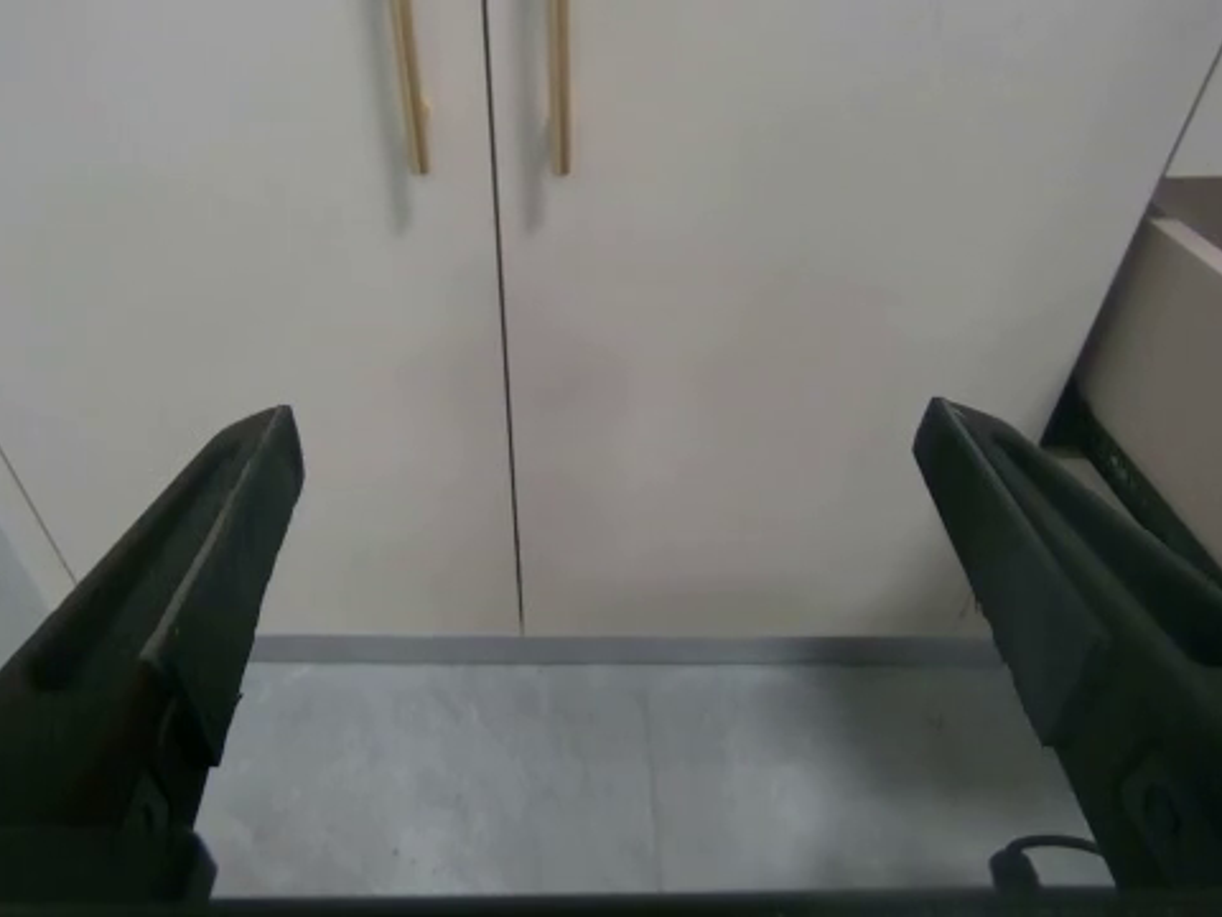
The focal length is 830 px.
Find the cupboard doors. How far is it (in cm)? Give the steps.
Location: (759, 306)
Endpoints: (507, 317), (1093, 317)
Size in pixels = 1093 - 507 = 586 px
Actual size ≈ 40.3 cm
Distance from the camera = focal length × actual size / size in pixels = 830 × 40.3 / 586 = 57.1 cm
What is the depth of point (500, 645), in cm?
86.8
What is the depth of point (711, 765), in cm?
79.5
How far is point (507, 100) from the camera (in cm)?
47.5
